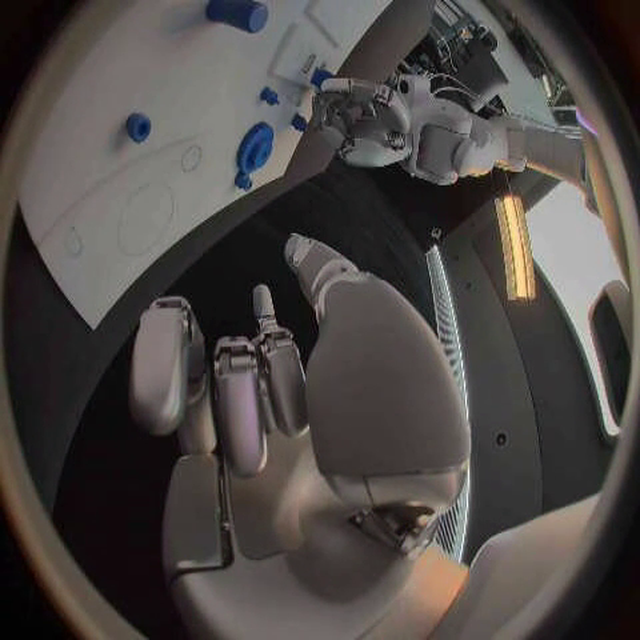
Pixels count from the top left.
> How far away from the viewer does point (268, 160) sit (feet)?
0.8 feet
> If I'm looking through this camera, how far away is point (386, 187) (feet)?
6.8 feet
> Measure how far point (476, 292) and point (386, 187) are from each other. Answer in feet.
5.1 feet
